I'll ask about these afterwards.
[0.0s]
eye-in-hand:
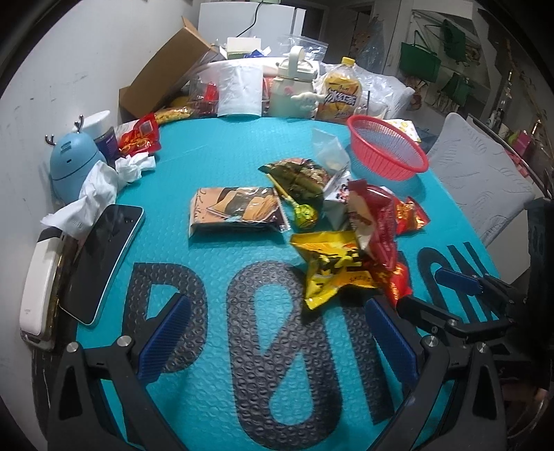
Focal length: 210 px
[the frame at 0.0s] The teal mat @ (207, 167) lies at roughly 30.4 cm from the camera.
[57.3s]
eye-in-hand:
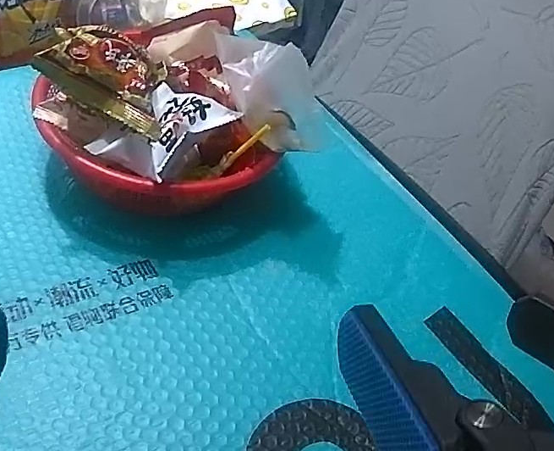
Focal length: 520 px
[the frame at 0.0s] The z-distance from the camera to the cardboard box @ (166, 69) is 31.0 cm.
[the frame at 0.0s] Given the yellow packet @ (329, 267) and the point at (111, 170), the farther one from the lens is the point at (111, 170).
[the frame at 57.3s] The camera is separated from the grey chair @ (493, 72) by 61.1 cm.
